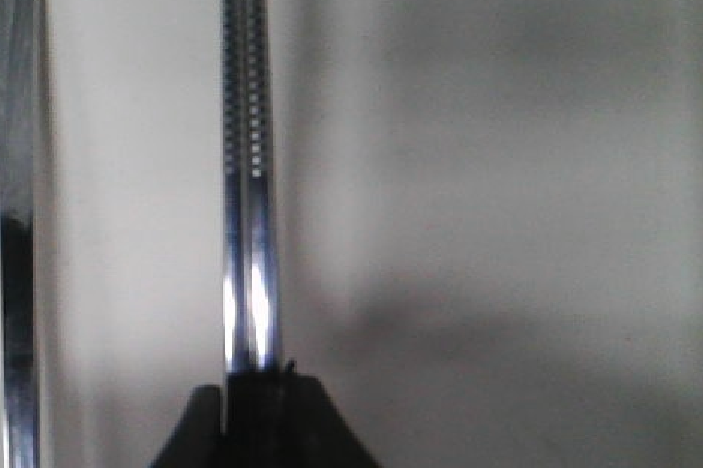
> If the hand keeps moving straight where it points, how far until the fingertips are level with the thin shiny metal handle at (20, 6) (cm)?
6.0 cm
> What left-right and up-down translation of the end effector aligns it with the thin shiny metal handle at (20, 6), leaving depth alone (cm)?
4.9 cm to the left / 6.1 cm up
